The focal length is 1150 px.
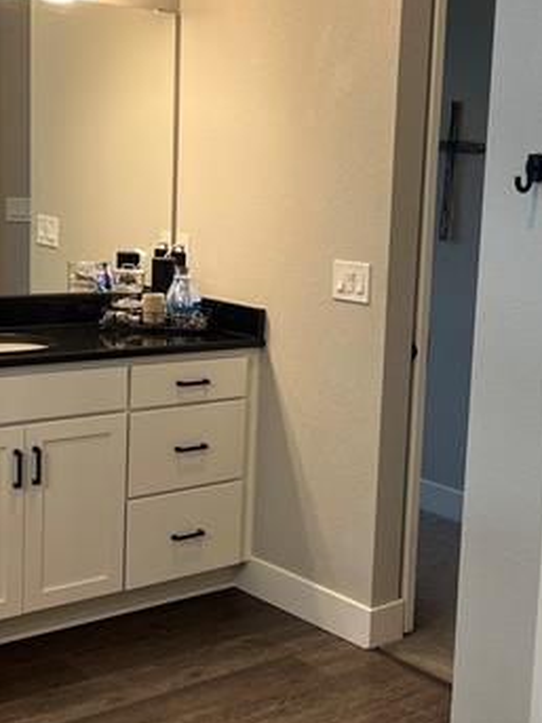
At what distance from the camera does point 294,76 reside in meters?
3.68

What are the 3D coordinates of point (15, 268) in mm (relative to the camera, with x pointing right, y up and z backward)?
(-849, 312, -3940)

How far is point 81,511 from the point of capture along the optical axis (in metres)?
3.59

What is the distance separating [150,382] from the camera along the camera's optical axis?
12.1 feet

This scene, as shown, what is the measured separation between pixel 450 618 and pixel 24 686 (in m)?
1.41

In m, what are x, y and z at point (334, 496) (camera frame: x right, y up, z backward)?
(0.20, -0.43, -3.69)

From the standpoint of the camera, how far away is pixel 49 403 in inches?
136

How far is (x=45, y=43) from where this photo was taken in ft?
12.8

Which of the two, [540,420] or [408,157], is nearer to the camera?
[540,420]

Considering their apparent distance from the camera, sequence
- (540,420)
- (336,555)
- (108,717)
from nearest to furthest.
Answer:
(540,420), (108,717), (336,555)

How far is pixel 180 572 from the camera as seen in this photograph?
3871 millimetres

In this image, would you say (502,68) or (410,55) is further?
(410,55)

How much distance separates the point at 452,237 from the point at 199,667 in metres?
2.30

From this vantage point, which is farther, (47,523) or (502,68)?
(47,523)

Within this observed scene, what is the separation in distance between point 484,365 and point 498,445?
0.17m

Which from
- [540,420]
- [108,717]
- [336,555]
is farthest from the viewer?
[336,555]

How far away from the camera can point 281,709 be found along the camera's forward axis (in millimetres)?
3191

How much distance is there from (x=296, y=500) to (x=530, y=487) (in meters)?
1.60

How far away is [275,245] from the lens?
151 inches

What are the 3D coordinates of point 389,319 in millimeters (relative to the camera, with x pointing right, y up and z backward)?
(357, 127, -3453)

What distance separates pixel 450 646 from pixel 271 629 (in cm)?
58

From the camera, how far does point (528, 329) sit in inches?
89.4

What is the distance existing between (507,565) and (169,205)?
2299 millimetres
